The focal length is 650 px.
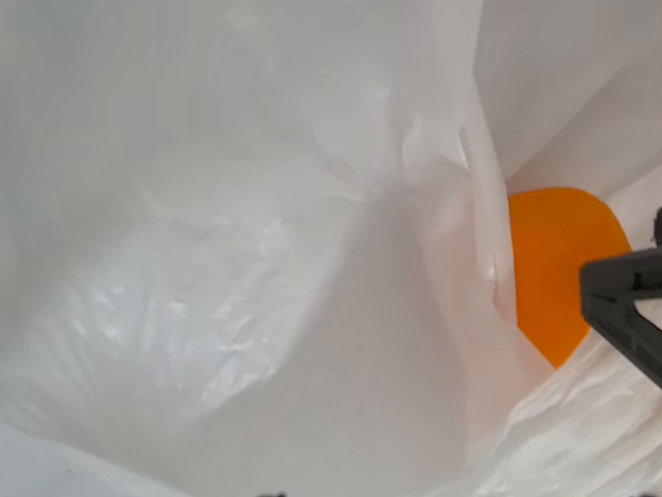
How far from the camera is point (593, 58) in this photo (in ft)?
0.790

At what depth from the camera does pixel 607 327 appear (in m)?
0.159

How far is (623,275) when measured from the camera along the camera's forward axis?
148 millimetres

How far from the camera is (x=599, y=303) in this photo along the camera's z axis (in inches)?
6.24

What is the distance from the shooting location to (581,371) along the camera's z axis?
0.594 ft

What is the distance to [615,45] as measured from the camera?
24.1 centimetres

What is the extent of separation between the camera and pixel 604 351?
0.181 meters
